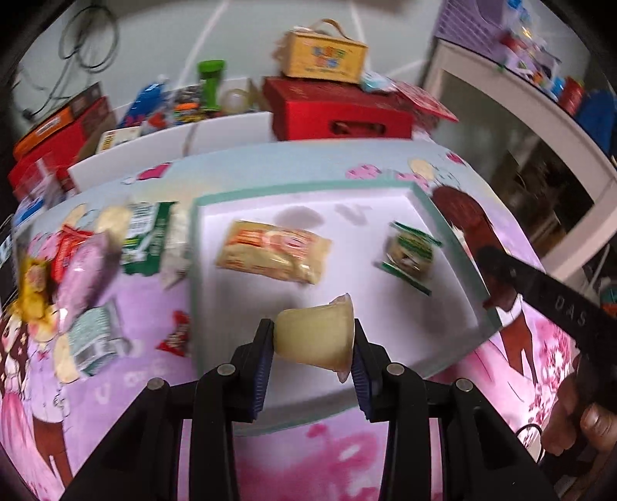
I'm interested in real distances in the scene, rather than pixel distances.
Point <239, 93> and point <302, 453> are 56.1 cm apart.
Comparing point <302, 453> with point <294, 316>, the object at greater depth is point <302, 453>.
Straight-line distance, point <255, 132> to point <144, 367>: 38.6 cm.
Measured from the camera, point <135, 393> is 14.4 cm away.
